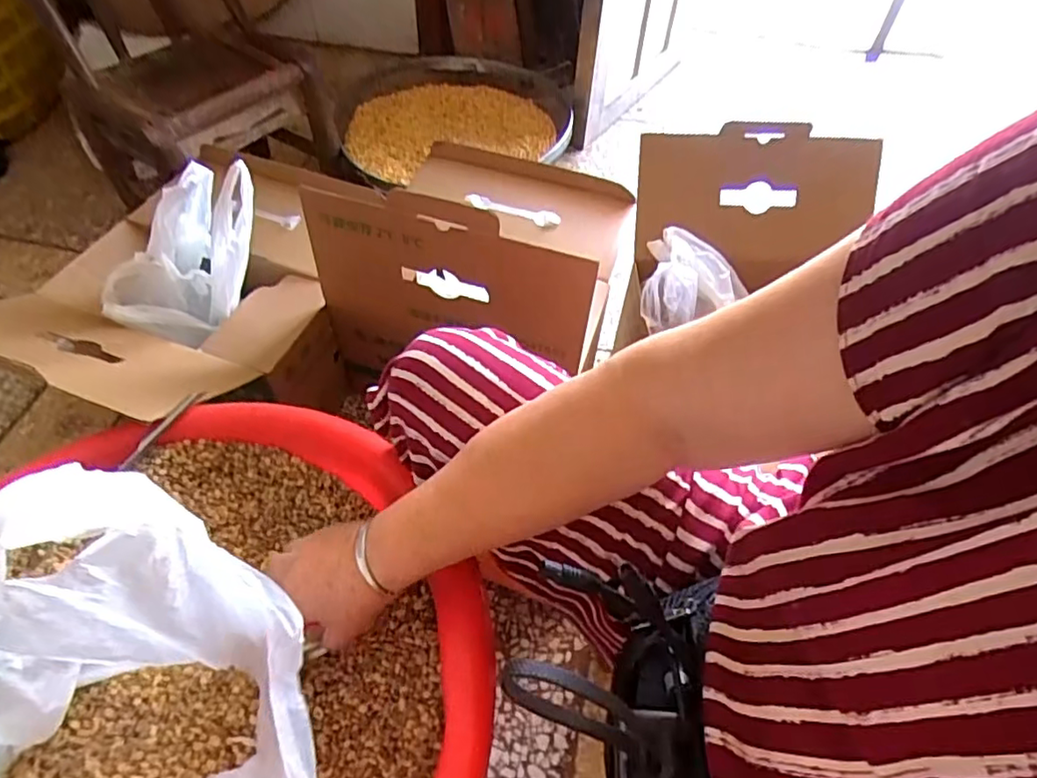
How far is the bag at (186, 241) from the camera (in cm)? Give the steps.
Edge pixels: (242, 160), (140, 330)
Real size ≈ 26.9 cm
Size in pixels = √((242 - 140)² + (330 - 160)²) = 198 px
Focal length ≈ 610 px
Depth = focal length × real size / size in pixels = 610 × 26.9 / 198 = 82.9 cm
